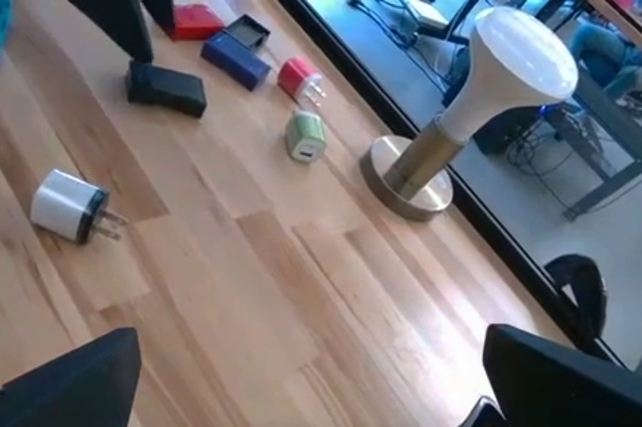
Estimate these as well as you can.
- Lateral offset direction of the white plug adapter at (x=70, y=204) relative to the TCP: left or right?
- My answer: left.
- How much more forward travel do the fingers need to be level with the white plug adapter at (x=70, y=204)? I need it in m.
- Approximately 0.161 m.
